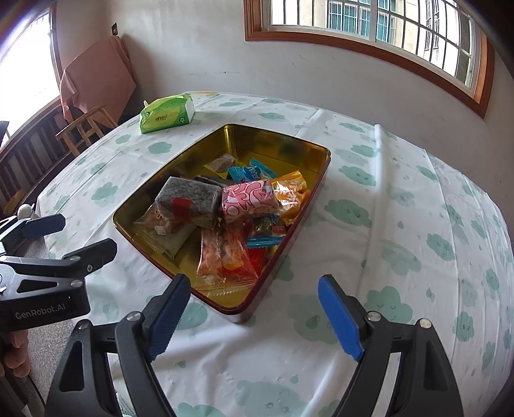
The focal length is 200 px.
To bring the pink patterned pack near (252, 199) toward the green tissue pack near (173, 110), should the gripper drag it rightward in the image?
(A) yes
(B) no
B
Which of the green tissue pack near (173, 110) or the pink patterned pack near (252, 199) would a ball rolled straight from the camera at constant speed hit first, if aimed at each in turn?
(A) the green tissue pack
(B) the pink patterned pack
B
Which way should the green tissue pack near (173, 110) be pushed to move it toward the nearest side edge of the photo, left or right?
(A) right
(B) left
B
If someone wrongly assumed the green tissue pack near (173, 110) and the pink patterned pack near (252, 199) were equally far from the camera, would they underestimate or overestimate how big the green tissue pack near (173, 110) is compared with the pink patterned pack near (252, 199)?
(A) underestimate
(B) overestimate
A
